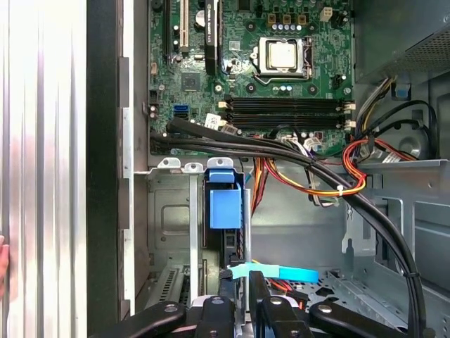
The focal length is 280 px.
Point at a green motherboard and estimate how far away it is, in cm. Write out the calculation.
Pixel: (180, 82)
Edge pixels: (148, 66), (351, 66)
Span in the image = 351 - 148 = 203 px
Actual span ≈ 24.7 cm
Distance from the camera = focal length · actual span / span in the image = 280 · 24.7 / 203 = 34.1 cm
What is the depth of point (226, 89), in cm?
33.0
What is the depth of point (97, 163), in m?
0.17
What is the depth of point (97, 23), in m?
0.17
